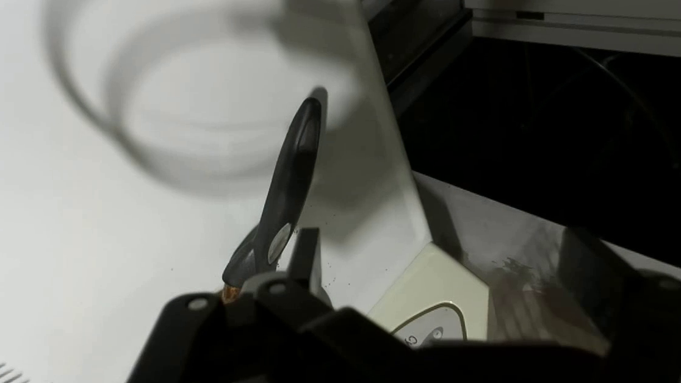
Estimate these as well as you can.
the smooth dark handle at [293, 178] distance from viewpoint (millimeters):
294
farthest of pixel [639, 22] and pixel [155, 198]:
pixel [639, 22]
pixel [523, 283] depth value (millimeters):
805
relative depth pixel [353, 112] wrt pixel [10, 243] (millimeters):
140
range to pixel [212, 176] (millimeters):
323
